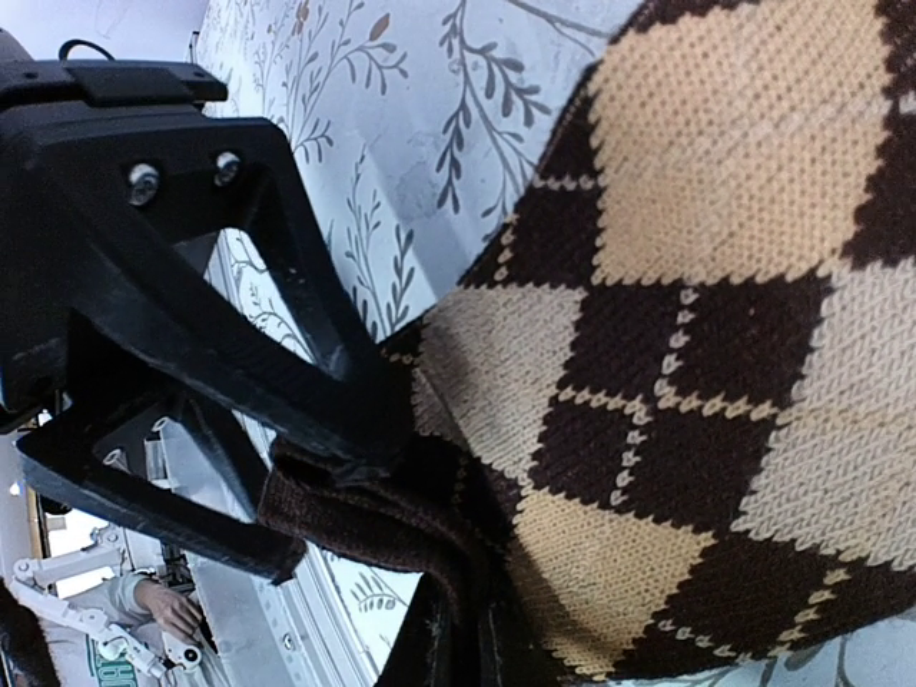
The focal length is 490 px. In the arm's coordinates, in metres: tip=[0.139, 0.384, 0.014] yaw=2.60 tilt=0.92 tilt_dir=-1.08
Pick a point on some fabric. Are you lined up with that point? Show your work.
Fabric: at (666, 372)
Where the gripper would land, going straight down: (468, 589)
Gap right in the picture ≈ 0.042 m
Gap up in the picture ≈ 0.048 m
Picture right, in the arm's axes = (cos(yaw), sin(yaw)) = (cos(2.60), sin(2.60)) = (-0.857, 0.516)
Picture up, in the arm's axes = (-sin(yaw), cos(yaw)) = (-0.516, -0.857)
Move = gap right × picture right + gap up × picture up = 0.042 × (-0.857, 0.516) + 0.048 × (-0.516, -0.857) = (-0.061, -0.019) m
New position = tip + move = (0.139, 0.384) + (-0.061, -0.019) = (0.078, 0.365) m
Distance to move = √((-0.061)² + (-0.019)²) = 0.064 m
Lined up (within 0.02 m)? 0.064 ≥ 0.02, so no
